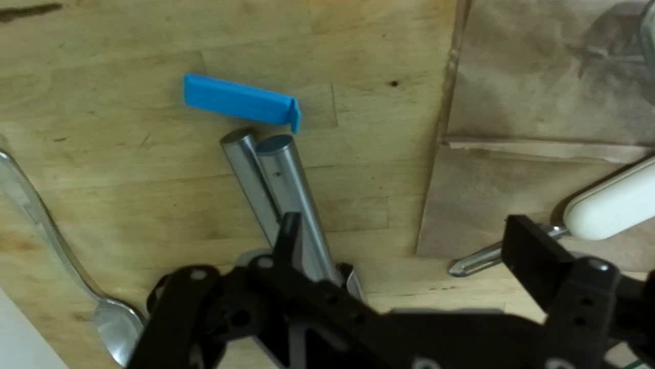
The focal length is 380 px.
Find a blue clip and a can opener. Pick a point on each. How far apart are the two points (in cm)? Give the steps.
Blue clip: at (237, 100), depth ~ 18.4 cm
Can opener: at (298, 199), depth ~ 18.3 cm
Difference in the image plane ~ 5.7 cm
Depth difference = 18.4 - 18.3 = 0.1 cm
Total distance = sqrt(difference in the image plane**2 + depth difference**2) = sqrt(5.7**2 + 0.1**2) = 5.7 cm
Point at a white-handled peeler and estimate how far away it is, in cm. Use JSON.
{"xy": [609, 207], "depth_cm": 19.3}
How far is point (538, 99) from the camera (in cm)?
17.8
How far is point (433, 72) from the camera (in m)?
0.178
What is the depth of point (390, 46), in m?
0.173
